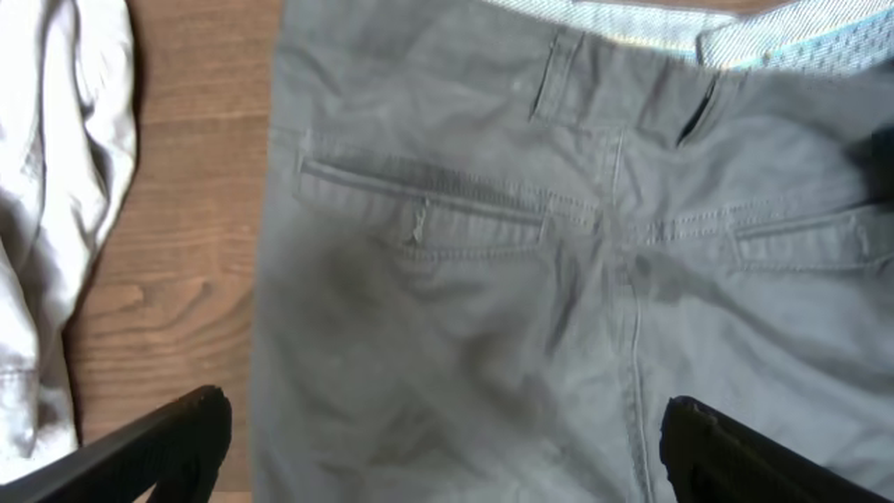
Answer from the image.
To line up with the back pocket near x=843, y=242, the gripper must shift right.
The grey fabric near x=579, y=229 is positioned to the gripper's right.
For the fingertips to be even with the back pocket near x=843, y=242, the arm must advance 157 mm.
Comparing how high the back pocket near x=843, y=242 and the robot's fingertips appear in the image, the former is higher.
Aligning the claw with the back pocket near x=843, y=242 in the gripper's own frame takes 220 mm to the right and 33 mm down.
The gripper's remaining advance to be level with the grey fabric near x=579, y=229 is 162 mm.
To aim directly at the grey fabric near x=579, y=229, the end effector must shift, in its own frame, down.
